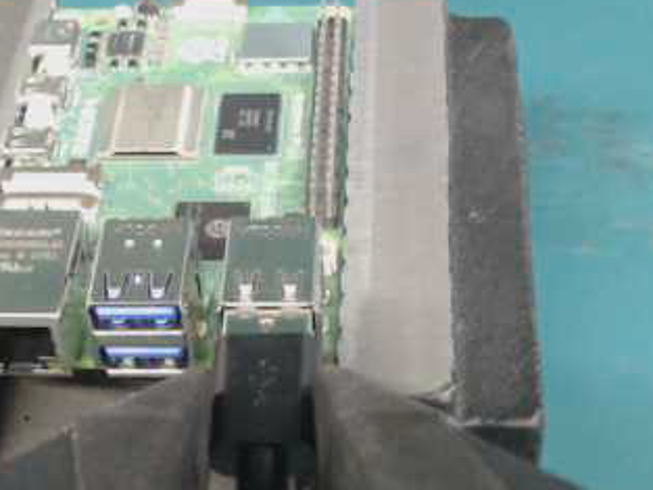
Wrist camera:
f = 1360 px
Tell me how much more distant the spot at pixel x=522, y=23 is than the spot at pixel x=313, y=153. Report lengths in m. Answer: 0.119 m.
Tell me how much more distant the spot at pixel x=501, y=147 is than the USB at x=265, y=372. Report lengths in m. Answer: 0.067 m.
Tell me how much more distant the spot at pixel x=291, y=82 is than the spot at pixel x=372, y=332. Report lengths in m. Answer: 0.044 m.
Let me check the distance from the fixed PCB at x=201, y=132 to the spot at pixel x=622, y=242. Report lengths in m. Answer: 0.100 m.
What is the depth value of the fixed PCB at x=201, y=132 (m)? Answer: 0.227 m.
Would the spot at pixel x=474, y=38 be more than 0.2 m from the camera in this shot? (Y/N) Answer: Y.
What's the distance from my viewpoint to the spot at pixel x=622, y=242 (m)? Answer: 0.282 m.
